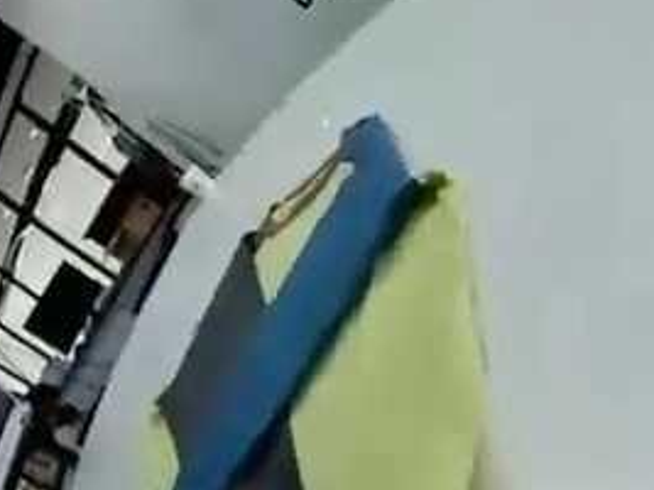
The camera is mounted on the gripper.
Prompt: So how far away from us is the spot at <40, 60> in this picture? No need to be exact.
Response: approx. 3.5 metres

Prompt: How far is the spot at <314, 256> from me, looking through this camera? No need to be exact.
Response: approx. 0.3 metres

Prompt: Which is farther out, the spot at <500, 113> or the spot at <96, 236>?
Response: the spot at <96, 236>

